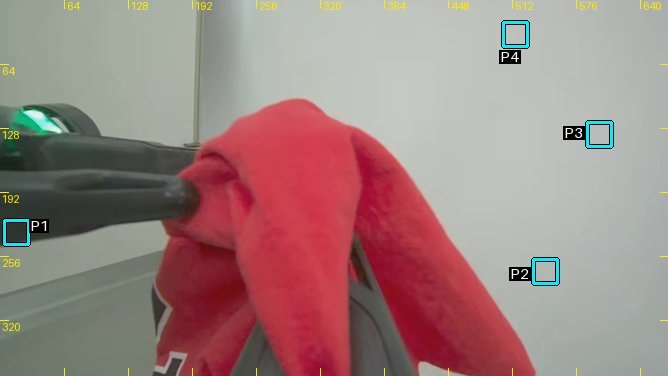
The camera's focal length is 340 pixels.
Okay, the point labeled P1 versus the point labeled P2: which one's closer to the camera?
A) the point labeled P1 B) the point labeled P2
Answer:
A)
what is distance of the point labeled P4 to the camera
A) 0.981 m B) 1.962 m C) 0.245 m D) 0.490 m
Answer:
D)
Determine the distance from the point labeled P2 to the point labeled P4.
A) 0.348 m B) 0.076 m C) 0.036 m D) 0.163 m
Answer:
A)
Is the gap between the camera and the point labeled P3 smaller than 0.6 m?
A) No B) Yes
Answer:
B)
